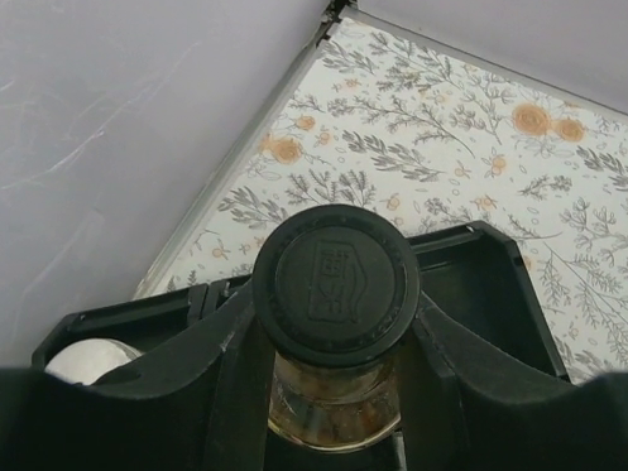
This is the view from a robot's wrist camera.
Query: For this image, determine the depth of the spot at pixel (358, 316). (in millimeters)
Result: Around 101 millimeters.
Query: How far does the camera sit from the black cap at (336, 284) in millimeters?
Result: Roughly 103 millimeters.
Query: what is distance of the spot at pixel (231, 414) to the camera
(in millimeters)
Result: It's 86 millimeters away.
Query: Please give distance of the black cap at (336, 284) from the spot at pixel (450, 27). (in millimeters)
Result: I'd say 523 millimeters.
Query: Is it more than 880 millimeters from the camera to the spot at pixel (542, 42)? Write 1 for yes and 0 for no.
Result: 0
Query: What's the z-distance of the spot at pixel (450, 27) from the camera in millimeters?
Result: Its depth is about 542 millimeters.
